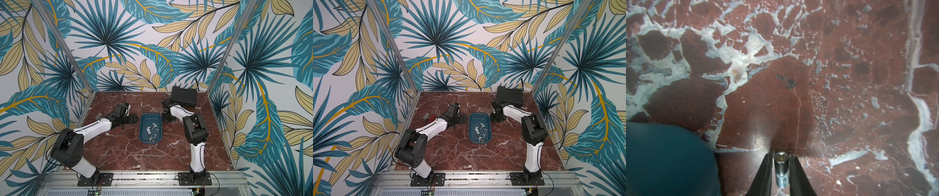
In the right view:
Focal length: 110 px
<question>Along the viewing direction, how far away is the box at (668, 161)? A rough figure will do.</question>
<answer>68 millimeters.</answer>
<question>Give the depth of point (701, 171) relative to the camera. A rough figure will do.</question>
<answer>81 millimeters.</answer>
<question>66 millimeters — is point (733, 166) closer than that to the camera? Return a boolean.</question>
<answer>False</answer>
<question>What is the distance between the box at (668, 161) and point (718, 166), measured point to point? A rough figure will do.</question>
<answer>50 millimeters.</answer>
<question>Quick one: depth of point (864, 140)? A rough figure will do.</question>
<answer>94 millimeters.</answer>
